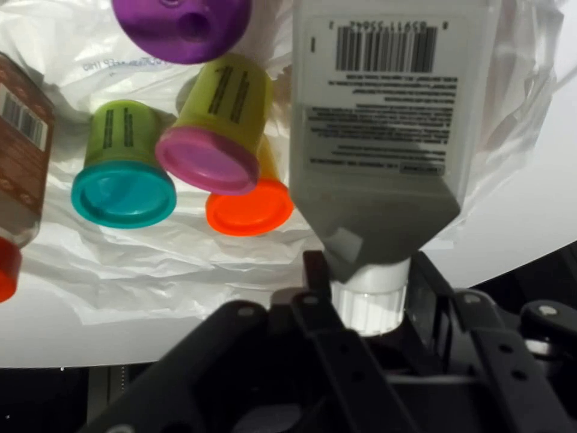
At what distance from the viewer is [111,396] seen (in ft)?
2.198

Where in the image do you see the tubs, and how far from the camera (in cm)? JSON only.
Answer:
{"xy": [124, 195], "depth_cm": 22.5}

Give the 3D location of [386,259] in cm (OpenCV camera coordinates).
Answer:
(3.2, 1.4, 14.3)

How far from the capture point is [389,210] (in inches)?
5.37

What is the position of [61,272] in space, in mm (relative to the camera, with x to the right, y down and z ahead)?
(-140, 35, 271)

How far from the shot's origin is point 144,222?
24.2cm

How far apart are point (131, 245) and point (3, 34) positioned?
0.481ft

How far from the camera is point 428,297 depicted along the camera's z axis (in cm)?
14.0

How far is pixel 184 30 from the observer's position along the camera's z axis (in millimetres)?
150

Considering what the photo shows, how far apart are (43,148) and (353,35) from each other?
0.534ft

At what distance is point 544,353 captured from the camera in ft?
0.377

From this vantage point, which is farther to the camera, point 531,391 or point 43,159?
point 43,159

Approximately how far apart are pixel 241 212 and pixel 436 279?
14.6 cm

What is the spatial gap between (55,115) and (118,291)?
0.400 ft

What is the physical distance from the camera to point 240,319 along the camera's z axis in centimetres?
11.4

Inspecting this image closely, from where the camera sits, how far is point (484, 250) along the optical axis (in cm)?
52.0

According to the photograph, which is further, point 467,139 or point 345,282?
point 345,282

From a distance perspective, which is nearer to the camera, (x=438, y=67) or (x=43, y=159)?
(x=438, y=67)
